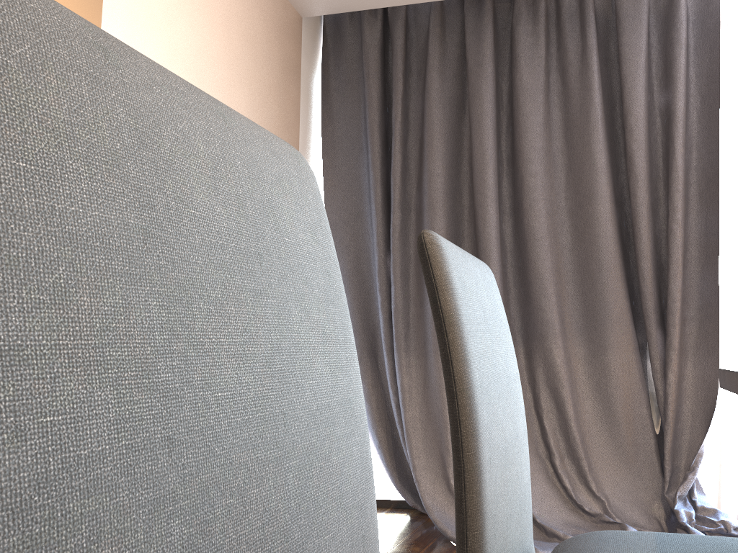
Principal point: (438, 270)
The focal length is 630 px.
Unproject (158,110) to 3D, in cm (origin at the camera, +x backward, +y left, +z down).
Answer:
(-34, 15, -8)

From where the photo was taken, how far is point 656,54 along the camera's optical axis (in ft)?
10.3

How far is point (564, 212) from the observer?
314cm

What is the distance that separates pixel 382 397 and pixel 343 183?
1156 millimetres

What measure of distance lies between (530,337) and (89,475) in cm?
287

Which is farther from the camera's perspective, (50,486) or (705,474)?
(705,474)

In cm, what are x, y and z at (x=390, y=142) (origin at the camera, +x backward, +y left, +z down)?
(-341, 26, -68)

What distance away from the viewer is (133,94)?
320mm

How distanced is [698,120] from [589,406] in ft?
4.84

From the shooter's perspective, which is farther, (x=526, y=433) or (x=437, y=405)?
(x=437, y=405)

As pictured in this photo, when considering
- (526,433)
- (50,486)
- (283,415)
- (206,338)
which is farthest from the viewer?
(526,433)

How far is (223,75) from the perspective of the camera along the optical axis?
248 cm

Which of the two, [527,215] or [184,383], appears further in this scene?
[527,215]

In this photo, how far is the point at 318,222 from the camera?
49 centimetres

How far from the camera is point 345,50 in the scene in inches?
137

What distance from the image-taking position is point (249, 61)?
8.80 ft

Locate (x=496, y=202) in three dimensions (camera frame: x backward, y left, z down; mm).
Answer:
(-3087, -284, -329)

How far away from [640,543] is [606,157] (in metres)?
2.33

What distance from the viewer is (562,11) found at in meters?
3.21

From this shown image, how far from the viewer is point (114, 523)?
0.80 ft

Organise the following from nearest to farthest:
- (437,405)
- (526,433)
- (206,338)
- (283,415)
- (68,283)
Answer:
(68,283) < (206,338) < (283,415) < (526,433) < (437,405)

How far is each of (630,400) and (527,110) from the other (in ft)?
4.87

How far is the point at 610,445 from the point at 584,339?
50cm
